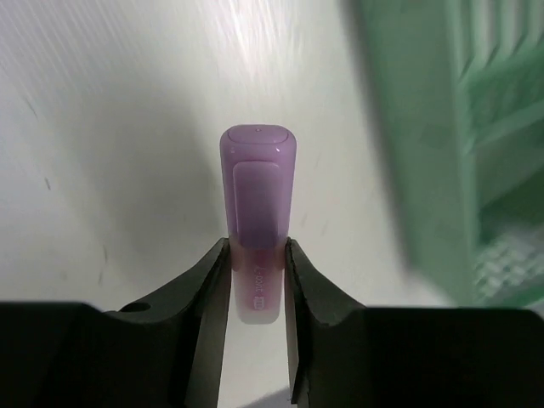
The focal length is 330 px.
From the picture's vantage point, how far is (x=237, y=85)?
224mm

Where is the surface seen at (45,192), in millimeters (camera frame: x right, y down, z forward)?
(-157, -11, 228)

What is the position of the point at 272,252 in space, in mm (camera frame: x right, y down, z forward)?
(0, 17, 129)

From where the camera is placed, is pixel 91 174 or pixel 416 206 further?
pixel 416 206

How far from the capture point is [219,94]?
8.83 inches

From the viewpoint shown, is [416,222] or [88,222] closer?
[88,222]

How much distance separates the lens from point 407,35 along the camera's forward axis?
19.8 cm

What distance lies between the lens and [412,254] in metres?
0.323

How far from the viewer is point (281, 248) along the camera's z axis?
0.131m

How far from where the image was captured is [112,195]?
0.783 feet

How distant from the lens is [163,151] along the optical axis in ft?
0.764

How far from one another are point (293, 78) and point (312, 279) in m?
0.173

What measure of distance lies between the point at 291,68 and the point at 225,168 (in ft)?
0.478

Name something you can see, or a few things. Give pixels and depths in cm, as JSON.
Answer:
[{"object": "purple capped marker", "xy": [257, 178], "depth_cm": 10.7}]

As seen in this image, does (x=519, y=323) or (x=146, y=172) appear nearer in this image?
(x=519, y=323)

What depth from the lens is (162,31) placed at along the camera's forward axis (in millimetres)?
202

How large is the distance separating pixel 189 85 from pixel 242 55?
0.040 m

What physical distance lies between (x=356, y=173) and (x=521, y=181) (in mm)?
110
